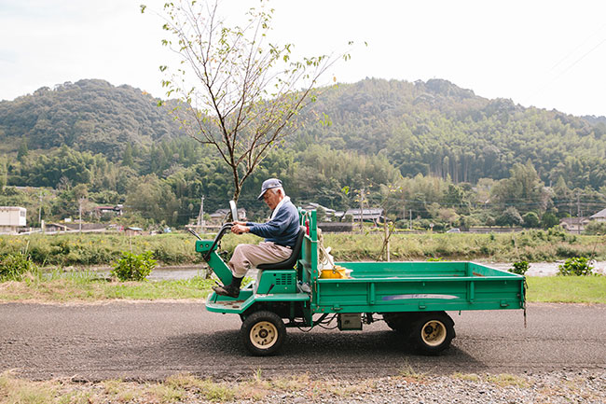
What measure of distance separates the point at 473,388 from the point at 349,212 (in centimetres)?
6454

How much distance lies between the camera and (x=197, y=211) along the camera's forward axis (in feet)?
252

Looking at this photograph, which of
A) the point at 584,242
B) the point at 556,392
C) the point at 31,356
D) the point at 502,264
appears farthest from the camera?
the point at 584,242

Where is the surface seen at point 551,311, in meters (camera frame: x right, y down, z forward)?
(4.56, 2.00, 8.66)

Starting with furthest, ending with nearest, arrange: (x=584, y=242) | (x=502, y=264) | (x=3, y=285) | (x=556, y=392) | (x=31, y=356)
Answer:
(x=584, y=242), (x=502, y=264), (x=3, y=285), (x=31, y=356), (x=556, y=392)

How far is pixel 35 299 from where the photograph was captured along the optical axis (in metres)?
8.89

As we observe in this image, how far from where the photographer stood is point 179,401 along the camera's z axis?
4234mm

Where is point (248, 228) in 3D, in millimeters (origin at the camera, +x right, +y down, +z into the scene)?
(-638, 305, 5520)

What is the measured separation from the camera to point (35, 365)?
5.18 meters

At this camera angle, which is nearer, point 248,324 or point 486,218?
point 248,324

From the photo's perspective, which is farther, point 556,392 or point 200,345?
point 200,345

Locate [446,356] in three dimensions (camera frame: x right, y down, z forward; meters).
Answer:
(1.74, 1.88, 5.73)

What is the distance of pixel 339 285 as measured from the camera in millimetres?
5414

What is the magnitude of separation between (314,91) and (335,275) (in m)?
6.19

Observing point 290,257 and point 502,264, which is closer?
point 290,257

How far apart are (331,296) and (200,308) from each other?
3.90 meters

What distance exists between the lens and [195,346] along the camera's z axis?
598cm

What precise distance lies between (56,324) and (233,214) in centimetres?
357

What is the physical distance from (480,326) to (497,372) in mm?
2284

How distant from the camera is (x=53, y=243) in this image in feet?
88.1

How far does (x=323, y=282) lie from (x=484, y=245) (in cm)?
3318

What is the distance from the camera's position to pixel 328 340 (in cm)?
644

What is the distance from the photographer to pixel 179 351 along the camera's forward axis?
575 cm
